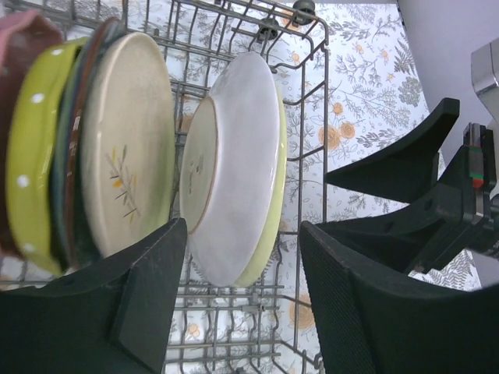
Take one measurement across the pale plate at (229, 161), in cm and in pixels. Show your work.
Physical size ≈ 19.8 cm
Edges: (212, 283), (245, 53)
Apparent size = √((245 − 212)² + (283 − 53)²) = 232 px
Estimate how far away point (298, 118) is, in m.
0.47
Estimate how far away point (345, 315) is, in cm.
8.5
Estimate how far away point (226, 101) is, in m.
0.24
